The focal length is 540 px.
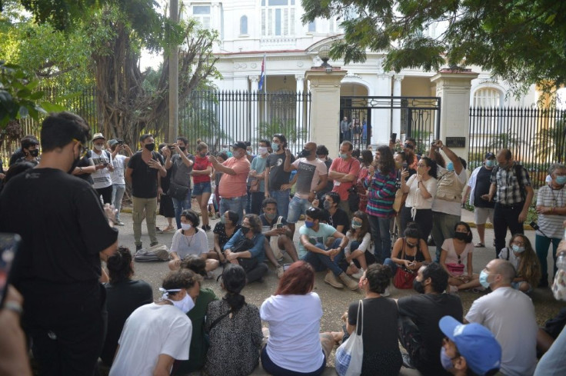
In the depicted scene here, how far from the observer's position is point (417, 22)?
30.6 feet

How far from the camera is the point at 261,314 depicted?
182 inches

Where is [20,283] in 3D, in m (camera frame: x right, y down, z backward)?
(-1.47, 0.53, -3.03)

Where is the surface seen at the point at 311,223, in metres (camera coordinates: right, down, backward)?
(0.41, 0.50, -7.67)

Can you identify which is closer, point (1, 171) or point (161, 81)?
point (1, 171)

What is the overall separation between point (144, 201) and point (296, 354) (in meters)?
5.04

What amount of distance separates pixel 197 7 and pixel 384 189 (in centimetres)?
2736

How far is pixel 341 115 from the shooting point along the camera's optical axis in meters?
14.2

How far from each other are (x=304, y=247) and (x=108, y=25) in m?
8.72

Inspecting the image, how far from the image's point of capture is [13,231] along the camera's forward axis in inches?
119

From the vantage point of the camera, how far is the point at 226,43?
31328 millimetres

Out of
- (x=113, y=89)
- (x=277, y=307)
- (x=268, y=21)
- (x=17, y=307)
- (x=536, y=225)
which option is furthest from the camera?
(x=268, y=21)

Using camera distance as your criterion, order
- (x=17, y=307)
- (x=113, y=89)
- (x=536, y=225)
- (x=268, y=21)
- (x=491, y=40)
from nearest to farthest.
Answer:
(x=17, y=307) < (x=536, y=225) < (x=491, y=40) < (x=113, y=89) < (x=268, y=21)

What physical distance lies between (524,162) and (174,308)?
16.2 metres

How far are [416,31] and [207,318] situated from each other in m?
7.53

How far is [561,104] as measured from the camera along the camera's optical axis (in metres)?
17.3

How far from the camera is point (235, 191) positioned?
924 centimetres

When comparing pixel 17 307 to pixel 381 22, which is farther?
pixel 381 22

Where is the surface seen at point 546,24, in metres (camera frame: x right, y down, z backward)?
(3.57, -2.22, -7.33)

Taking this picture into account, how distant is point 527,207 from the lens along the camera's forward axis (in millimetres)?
7602

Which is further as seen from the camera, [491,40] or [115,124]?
[115,124]

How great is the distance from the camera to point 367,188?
29.0 ft

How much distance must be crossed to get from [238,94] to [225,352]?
11.4 meters
